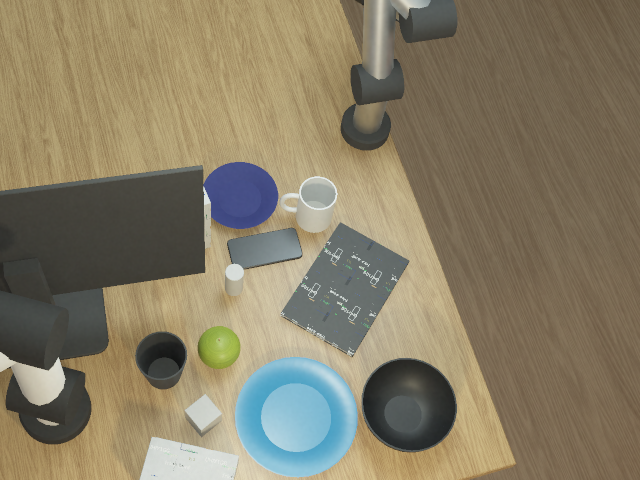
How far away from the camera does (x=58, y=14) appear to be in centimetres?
214.1

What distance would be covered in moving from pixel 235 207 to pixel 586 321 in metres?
1.35

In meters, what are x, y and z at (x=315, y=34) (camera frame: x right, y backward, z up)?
(-0.010, -2.187, 0.469)

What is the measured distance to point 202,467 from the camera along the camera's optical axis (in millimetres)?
1668

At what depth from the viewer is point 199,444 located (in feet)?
5.73

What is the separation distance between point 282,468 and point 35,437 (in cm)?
44.0

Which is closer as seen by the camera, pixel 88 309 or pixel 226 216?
pixel 88 309

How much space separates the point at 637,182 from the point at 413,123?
2.452ft

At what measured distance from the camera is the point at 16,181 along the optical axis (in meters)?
1.95

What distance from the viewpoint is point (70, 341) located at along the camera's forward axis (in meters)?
1.80

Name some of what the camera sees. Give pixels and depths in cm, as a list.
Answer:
- book (345, 289): 189.8 cm
- plate (296, 417): 178.2 cm

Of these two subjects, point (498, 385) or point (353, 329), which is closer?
point (353, 329)

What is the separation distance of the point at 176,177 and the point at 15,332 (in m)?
0.32

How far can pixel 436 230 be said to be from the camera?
115.96 inches

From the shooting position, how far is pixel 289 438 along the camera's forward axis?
1.76 meters

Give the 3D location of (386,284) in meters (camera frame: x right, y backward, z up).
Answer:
(0.133, -1.911, -0.089)

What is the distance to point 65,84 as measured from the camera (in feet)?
6.76

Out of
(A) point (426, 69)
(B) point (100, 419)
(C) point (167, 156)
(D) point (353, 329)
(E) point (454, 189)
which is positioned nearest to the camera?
(B) point (100, 419)
